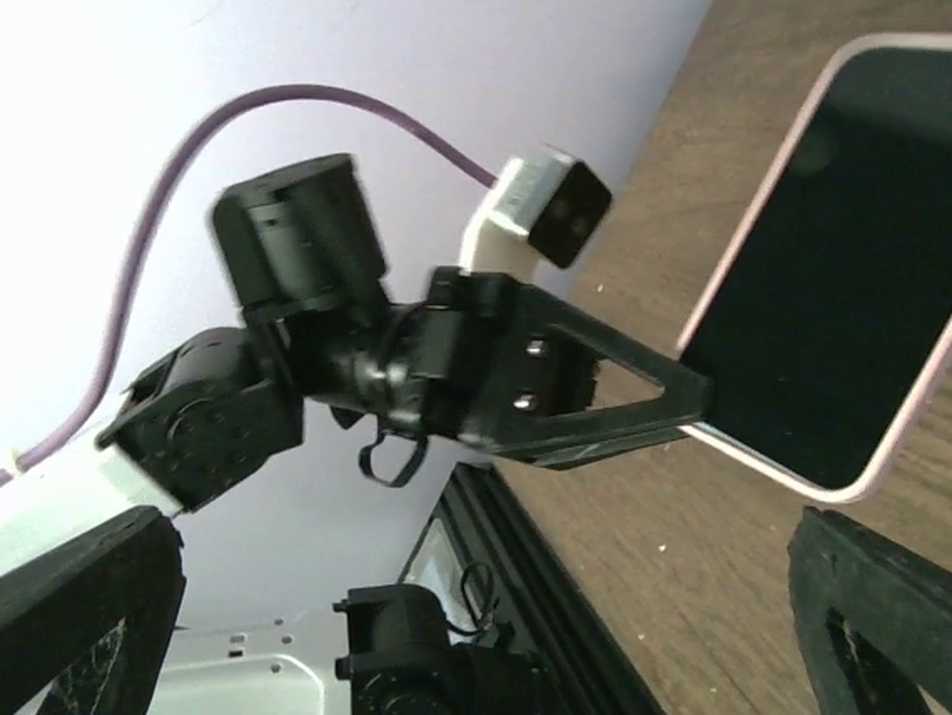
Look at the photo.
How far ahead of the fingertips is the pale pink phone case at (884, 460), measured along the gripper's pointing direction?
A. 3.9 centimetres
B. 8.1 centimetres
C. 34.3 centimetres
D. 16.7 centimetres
B
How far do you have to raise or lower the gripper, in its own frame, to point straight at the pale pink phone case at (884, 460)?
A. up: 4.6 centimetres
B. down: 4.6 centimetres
B
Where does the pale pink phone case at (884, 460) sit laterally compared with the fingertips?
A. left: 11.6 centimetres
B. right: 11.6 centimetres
B
